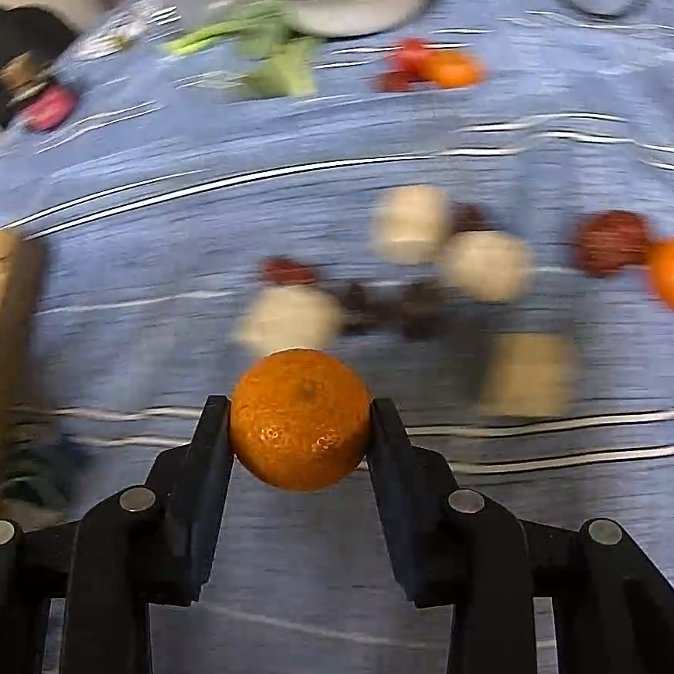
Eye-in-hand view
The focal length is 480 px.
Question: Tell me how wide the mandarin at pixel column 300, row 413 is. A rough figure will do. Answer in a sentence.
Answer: The width of the mandarin at pixel column 300, row 413 is 3 centimetres.

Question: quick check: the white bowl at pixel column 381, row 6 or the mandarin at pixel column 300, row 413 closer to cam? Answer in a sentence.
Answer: Of the mandarin at pixel column 300, row 413 and the white bowl at pixel column 381, row 6, the one nearer the lens is the mandarin.

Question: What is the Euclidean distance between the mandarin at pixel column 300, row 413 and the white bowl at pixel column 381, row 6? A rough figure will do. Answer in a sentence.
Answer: Going straight from the mandarin at pixel column 300, row 413 to the white bowl at pixel column 381, row 6 covers 30 centimetres.

